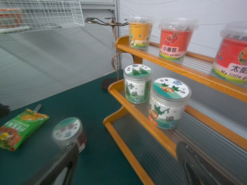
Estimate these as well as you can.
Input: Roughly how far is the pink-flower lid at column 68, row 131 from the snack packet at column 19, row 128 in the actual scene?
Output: Approximately 22.5 cm.
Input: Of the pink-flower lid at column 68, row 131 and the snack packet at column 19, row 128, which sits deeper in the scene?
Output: The snack packet, I'd say.
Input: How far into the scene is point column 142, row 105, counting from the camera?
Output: 30.9 cm or so.
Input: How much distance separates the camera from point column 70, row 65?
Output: 62.4 cm, roughly.
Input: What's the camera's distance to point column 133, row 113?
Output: Close to 27.7 cm.
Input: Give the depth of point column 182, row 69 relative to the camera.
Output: Looks like 18.1 cm.
